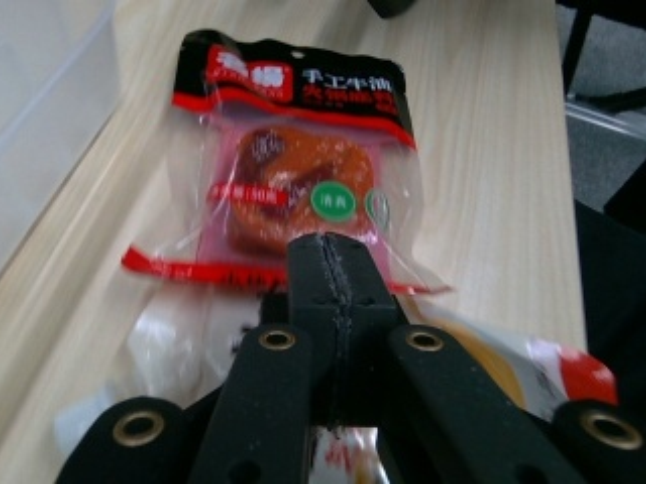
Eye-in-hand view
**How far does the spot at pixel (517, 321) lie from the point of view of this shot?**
Roughly 18.2 cm

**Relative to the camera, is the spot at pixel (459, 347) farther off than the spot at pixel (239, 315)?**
Nope

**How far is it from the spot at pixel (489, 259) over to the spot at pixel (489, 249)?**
Roughly 0.5 cm

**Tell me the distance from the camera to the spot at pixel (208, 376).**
Roughly 13.2 cm

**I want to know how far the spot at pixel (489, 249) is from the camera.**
Roughly 19.6 cm

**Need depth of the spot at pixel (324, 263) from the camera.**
Roughly 9.5 cm

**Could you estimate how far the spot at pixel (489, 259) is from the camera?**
Roughly 19.4 cm

